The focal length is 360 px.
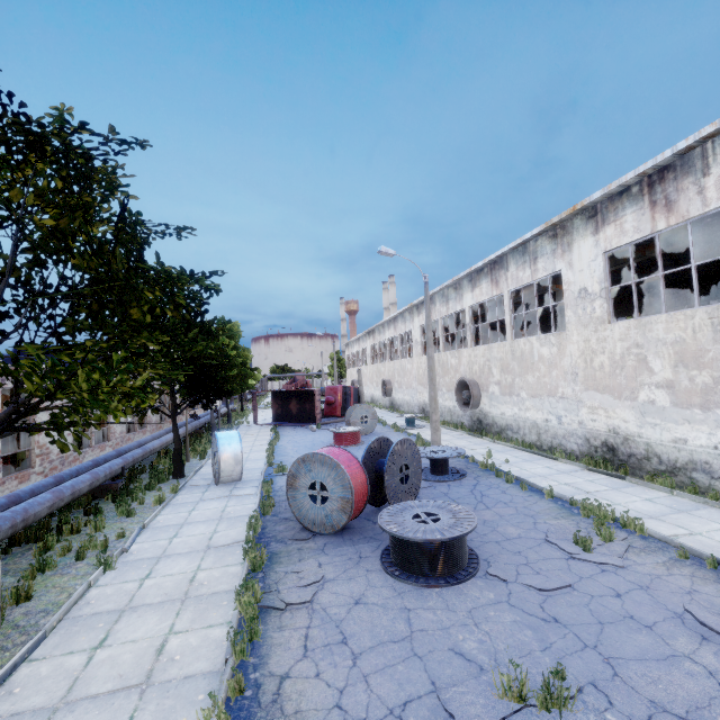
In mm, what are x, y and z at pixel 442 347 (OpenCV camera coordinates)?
(6151, -962, 26781)

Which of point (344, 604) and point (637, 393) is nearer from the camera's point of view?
point (344, 604)

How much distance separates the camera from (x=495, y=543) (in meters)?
8.21

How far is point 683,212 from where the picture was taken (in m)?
10.6

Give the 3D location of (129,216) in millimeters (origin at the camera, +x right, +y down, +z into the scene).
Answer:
(-3432, -2140, 5371)

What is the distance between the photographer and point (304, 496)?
944 centimetres

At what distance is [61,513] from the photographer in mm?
10656

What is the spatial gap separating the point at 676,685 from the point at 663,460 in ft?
30.1

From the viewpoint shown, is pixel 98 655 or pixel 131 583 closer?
pixel 98 655

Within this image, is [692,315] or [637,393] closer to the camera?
[692,315]

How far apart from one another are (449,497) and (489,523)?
7.00 ft

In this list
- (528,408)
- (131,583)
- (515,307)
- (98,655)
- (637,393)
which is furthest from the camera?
(515,307)

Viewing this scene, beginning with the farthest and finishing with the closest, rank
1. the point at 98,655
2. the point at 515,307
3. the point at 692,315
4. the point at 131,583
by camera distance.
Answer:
the point at 515,307 > the point at 692,315 > the point at 131,583 > the point at 98,655

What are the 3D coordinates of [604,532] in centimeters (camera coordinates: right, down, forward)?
(544, 384, 801)

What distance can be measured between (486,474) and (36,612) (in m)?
12.9

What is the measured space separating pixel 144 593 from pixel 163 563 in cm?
120

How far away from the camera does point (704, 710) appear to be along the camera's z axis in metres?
4.07

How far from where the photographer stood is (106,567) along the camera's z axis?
26.0 ft

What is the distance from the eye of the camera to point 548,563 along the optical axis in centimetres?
729

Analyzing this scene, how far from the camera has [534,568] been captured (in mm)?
7117

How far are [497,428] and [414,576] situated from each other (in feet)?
48.8

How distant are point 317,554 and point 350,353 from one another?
54.2 m

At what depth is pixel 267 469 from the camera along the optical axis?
640 inches
